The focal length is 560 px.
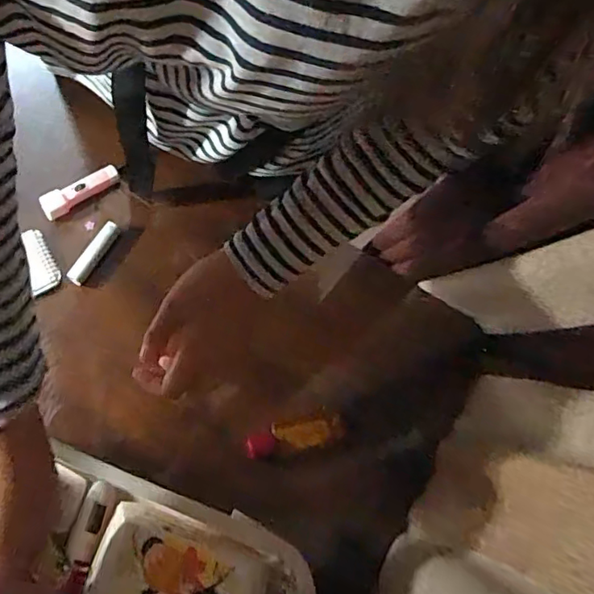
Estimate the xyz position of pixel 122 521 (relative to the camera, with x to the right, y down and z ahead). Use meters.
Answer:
(-0.140, 0.170, 0.442)

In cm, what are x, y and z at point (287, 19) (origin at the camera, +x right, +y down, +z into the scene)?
(-0.5, -11.4, 22.0)

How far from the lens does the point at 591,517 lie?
1.262ft

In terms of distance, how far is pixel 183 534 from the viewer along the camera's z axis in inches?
17.47

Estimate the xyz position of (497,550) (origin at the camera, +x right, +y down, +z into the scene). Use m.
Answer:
(0.121, 0.162, 0.448)

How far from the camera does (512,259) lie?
1.477 ft

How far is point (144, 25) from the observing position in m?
0.24

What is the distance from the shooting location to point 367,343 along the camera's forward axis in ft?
2.38

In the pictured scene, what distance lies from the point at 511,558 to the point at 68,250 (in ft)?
1.49

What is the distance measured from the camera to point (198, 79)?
0.30 metres

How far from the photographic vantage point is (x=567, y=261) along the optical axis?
1.252 feet

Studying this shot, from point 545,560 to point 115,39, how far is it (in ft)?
1.24

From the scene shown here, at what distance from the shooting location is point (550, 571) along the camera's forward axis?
0.38 m

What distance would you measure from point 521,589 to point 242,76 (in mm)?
331

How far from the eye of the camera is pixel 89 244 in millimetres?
556

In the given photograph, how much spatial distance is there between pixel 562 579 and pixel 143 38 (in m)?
0.36

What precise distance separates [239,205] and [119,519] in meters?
0.37

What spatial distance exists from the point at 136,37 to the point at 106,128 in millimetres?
364
